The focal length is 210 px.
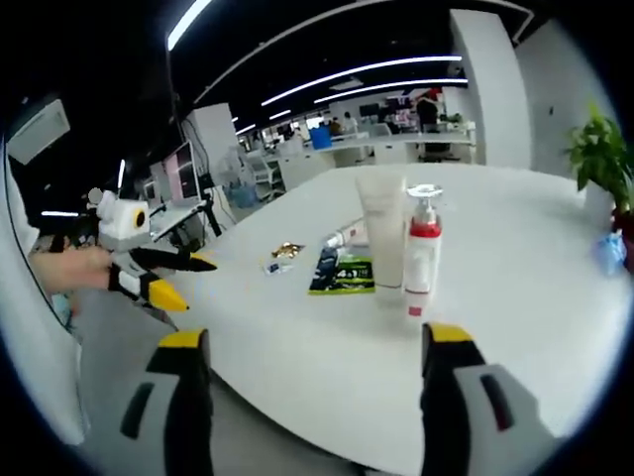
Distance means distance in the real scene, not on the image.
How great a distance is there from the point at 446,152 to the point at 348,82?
12.734 ft

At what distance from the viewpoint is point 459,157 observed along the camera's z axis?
2.553 meters

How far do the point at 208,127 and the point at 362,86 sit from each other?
13.981ft

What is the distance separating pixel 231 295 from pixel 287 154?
314.1 cm

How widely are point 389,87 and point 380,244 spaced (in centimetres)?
637.5

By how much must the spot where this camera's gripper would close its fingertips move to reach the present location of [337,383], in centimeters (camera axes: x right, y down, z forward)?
(1.4, 11.3, 6.6)

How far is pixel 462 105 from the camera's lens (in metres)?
3.675

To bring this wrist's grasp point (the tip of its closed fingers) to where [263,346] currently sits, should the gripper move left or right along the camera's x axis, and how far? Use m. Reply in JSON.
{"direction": "left", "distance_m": 0.087}

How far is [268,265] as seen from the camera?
18.09 inches

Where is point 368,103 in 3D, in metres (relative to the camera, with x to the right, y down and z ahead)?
(1.516, -3.806, 4.907)

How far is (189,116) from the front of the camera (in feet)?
11.585

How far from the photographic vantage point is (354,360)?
217mm

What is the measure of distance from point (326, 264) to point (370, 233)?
175 millimetres

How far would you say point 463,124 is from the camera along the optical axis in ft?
11.280

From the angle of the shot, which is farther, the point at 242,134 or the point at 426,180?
the point at 242,134

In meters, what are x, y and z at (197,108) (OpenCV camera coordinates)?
(-2.761, -3.018, 3.612)

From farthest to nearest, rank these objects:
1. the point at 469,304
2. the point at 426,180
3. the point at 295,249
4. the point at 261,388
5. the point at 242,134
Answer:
the point at 242,134, the point at 426,180, the point at 295,249, the point at 469,304, the point at 261,388

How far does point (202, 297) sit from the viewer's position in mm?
399

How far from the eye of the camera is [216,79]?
2.742m

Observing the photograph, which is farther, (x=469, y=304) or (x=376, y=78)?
(x=376, y=78)

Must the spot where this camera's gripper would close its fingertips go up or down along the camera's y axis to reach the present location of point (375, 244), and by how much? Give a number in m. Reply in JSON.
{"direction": "up", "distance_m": 0.046}

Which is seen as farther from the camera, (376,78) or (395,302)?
(376,78)

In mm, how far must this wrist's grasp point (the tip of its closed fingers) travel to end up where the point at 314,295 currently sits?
217

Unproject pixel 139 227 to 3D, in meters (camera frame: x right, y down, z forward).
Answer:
(-0.241, -0.013, 0.208)

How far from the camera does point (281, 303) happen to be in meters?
0.339

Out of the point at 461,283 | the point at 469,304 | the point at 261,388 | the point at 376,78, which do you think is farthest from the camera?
the point at 376,78

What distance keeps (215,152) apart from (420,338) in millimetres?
4892
